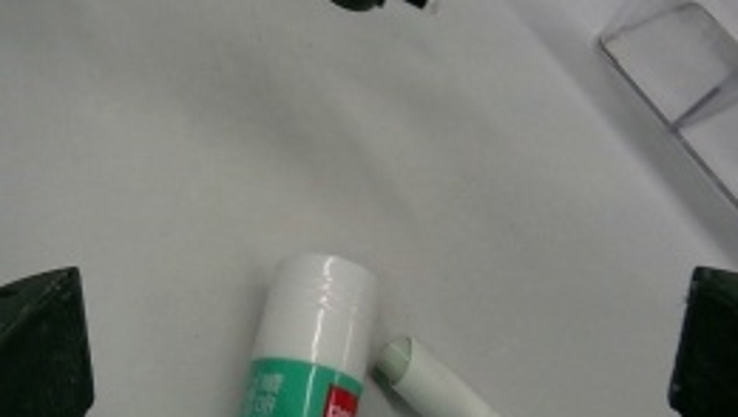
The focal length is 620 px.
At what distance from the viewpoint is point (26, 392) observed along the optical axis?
0.066m

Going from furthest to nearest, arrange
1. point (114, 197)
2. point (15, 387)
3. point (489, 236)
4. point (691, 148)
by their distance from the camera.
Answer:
point (691, 148), point (489, 236), point (114, 197), point (15, 387)

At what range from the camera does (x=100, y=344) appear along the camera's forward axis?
139 millimetres

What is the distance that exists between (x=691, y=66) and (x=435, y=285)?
13.8 centimetres

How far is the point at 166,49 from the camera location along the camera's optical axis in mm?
184

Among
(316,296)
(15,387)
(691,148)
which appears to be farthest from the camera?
(691,148)

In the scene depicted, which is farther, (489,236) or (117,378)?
(489,236)

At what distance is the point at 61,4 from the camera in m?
0.183

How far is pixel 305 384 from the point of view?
0.121m

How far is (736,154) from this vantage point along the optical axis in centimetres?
21.9

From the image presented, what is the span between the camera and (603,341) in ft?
0.564

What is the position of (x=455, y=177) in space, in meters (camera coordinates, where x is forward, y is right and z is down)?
(0.187, 0.025, -0.009)

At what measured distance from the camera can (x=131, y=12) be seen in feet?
0.617

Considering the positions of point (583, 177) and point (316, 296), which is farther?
point (583, 177)

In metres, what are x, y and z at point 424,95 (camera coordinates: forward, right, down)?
(0.199, 0.017, -0.036)

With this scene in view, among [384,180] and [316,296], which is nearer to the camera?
[316,296]

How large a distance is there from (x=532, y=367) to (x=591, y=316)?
25 millimetres

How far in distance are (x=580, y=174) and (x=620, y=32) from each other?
0.066m

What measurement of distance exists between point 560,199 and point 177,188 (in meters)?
0.113

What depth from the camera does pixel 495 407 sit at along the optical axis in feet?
0.510

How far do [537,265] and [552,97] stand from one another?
0.063m

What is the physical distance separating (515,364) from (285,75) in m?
0.107

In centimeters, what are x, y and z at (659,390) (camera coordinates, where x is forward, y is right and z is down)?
(16.9, 7.8, 4.9)
